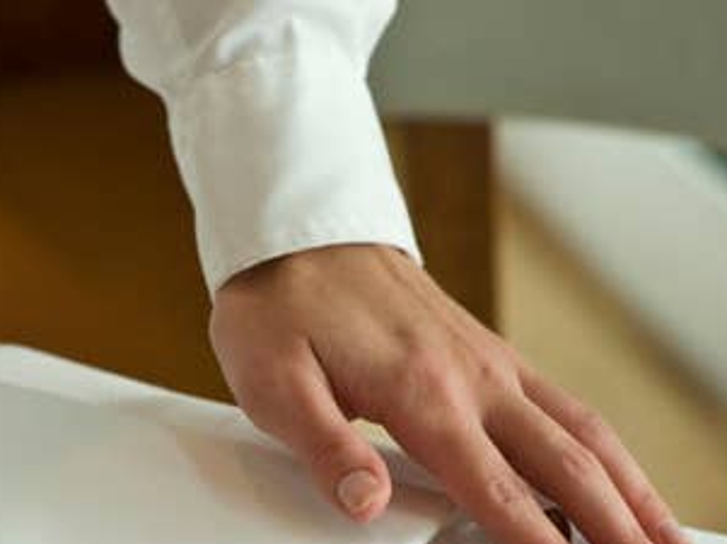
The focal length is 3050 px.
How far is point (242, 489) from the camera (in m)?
1.024
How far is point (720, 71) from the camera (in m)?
1.492
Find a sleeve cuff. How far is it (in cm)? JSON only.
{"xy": [286, 160], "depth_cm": 114.4}
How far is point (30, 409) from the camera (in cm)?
107.4
